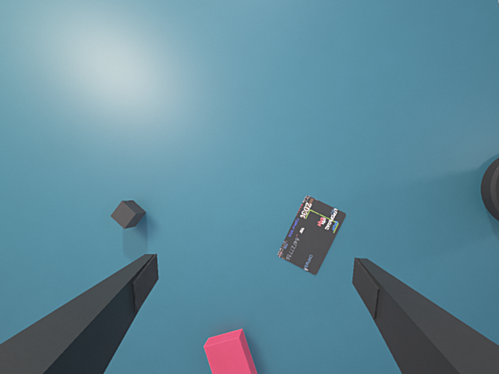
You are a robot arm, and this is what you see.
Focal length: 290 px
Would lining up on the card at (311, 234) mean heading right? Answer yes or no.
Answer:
Yes
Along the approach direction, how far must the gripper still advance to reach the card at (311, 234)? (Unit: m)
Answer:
0.20 m more.
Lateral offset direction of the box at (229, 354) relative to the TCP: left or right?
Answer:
Going by the photo, left.
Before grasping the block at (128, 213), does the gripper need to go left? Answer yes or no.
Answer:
Yes
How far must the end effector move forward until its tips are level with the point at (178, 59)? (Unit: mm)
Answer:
Looks like 286 mm.
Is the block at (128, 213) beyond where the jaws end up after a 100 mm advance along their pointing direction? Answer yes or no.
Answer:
Yes
